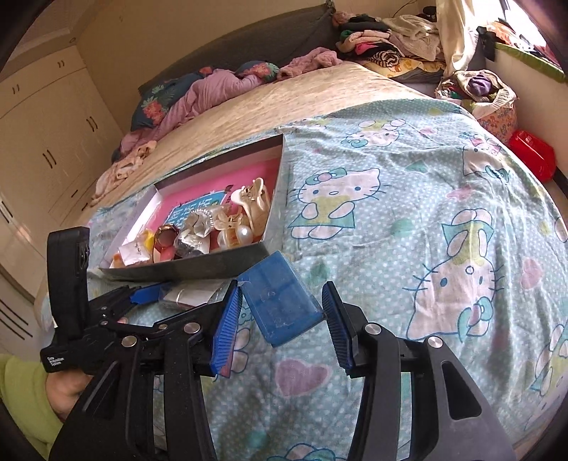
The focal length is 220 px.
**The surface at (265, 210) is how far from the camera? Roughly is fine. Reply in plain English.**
Approximately 21 centimeters.

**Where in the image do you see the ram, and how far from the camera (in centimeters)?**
I can't tell, because I don't see any ram.

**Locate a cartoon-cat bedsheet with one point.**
(391, 220)

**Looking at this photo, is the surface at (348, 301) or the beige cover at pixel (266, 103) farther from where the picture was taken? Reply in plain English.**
The beige cover at pixel (266, 103), by depth.

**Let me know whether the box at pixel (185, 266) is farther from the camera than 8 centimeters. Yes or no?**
yes

